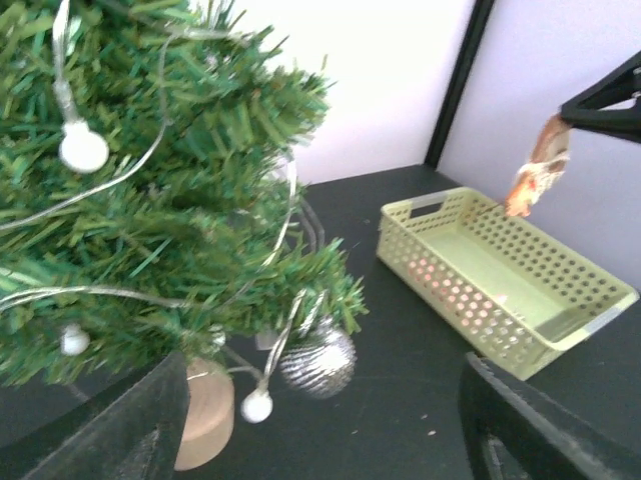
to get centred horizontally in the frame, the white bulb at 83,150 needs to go right.
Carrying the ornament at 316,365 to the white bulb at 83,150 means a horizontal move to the left in the frame.
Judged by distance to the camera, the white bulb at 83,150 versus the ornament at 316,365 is closer.
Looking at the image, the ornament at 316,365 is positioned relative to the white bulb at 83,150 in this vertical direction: down.
